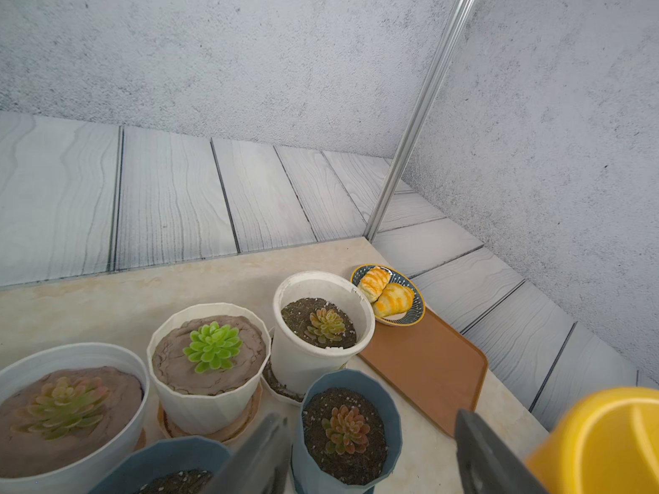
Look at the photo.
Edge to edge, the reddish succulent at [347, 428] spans 6 cm.
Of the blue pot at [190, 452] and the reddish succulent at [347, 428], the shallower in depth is the blue pot.
